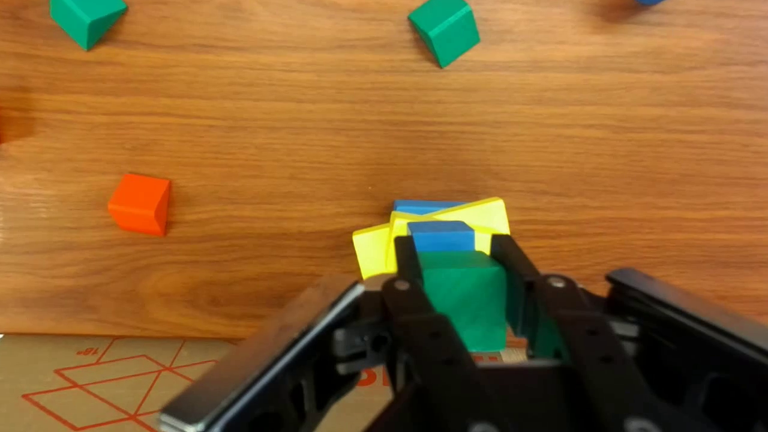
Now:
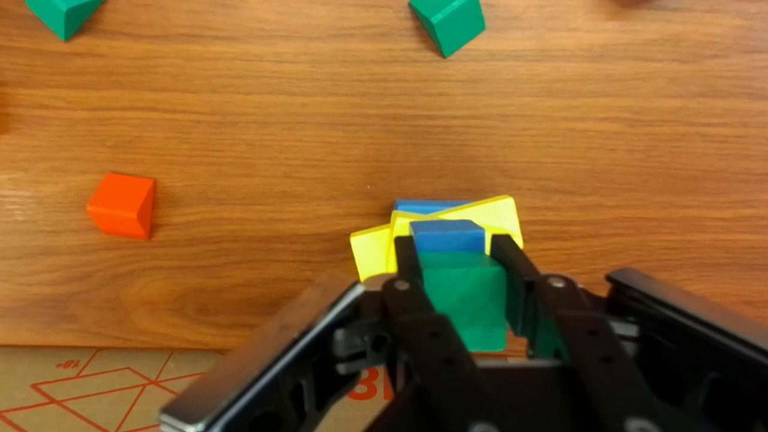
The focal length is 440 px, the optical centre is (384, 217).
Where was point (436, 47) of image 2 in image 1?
[433, 58]
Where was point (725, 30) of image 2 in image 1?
[703, 43]
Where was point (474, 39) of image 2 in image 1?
[469, 51]
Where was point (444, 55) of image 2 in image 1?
[441, 66]
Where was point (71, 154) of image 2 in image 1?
[92, 156]
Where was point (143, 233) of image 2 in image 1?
[159, 229]
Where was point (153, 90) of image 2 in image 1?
[169, 96]
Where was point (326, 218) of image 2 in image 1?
[329, 216]
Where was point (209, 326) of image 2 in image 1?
[220, 316]
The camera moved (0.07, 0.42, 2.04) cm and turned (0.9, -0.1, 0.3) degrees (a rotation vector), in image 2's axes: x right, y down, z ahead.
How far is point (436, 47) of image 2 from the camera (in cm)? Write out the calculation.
Match in image 1: (433, 58)
Lens distortion: small
Corrected for the turn = (433, 58) rotated by (-0.9, 0.1, -0.3) degrees = (433, 65)
Shift in y = 65 - 47 = 18 px
Pixels from centre = 65 - 217 = -152 px
Depth = (focal length * move down - pixels from centre * move ahead) / shift = (440 * 0.42 - (-152) * 2.04) / 18 = (184.8 - (-310.08)) / 18 = 494.88 / 18 = 27.5 cm
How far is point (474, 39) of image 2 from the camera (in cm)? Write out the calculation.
Match in image 1: (469, 51)
Lens distortion: small
Corrected for the turn = (469, 51) rotated by (-0.9, 0.1, -0.3) degrees = (468, 58)
Shift in y = 58 - 39 = 19 px
Pixels from centre = 58 - 217 = -159 px
Depth = (focal length * move down - pixels from centre * move ahead) / shift = (440 * 0.42 - (-159) * 2.04) / 19 = (184.8 - (-324.36)) / 19 = 509.16 / 19 = 26.8 cm
